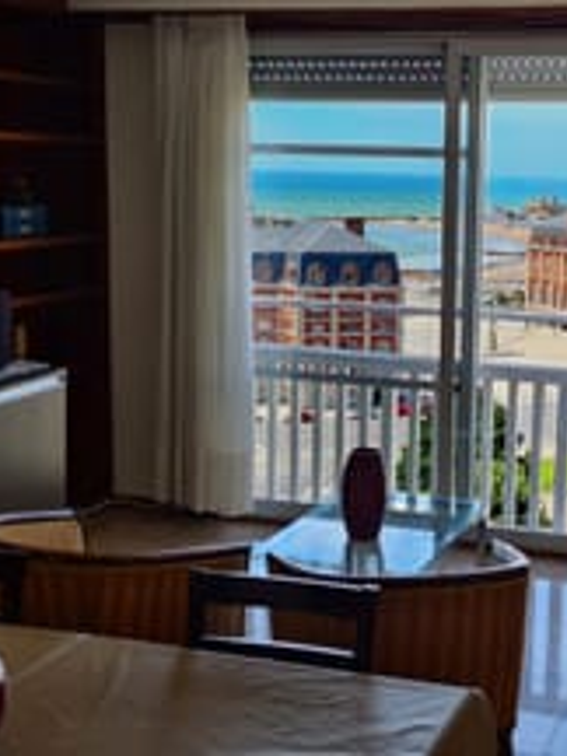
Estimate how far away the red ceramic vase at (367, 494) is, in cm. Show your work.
Edge pixels: (363, 446), (363, 542)
True size ~ 29.7 cm
Size in pixels = 542 - 446 = 96 px
Focal length ~ 1300 px
Distance = focal length * true size / size in pixels = 1300 * 29.7 / 96 = 402.2 cm
